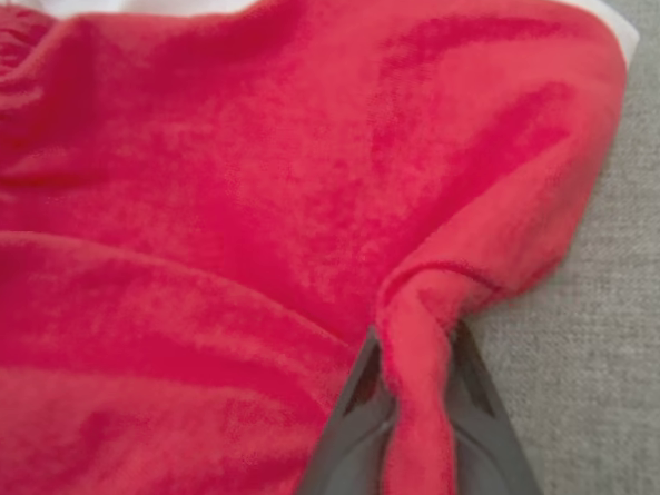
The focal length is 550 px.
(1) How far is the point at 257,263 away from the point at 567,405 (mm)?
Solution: 67
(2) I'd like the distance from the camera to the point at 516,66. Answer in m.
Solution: 0.108
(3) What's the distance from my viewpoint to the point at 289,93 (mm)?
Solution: 126
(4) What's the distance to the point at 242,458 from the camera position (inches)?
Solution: 3.5
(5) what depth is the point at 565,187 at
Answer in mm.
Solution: 95
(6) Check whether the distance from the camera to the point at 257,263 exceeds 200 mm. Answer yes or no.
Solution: no
